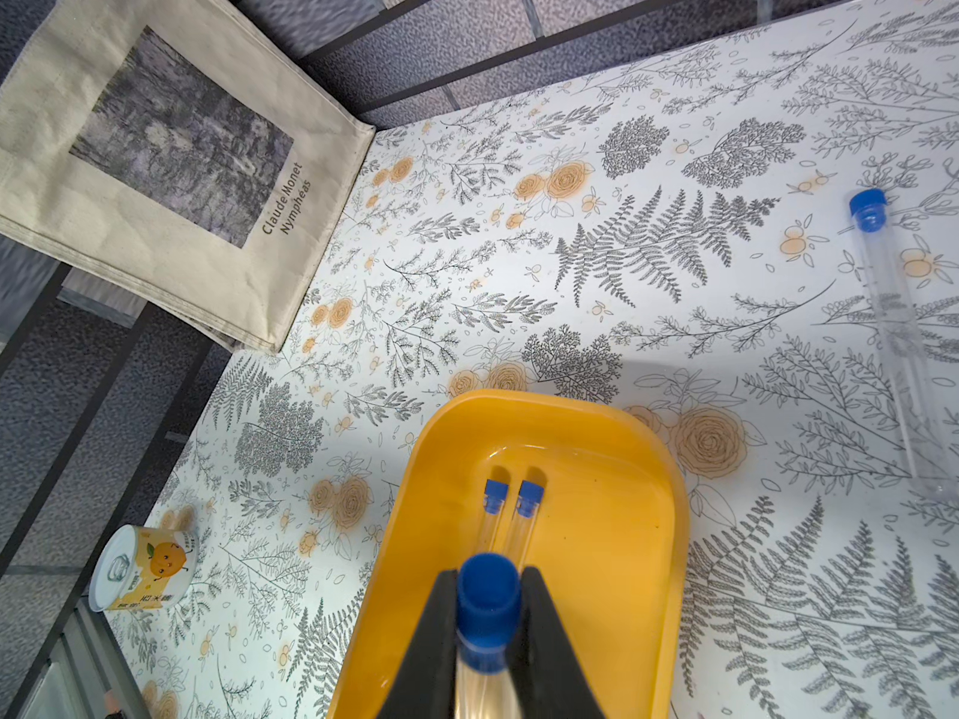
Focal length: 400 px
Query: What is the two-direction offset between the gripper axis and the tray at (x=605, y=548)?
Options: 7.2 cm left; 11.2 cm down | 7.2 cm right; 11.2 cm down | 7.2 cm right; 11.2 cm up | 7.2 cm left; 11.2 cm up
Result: 7.2 cm right; 11.2 cm down
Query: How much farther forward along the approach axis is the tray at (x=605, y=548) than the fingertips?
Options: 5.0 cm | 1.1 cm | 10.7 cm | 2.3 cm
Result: 10.7 cm
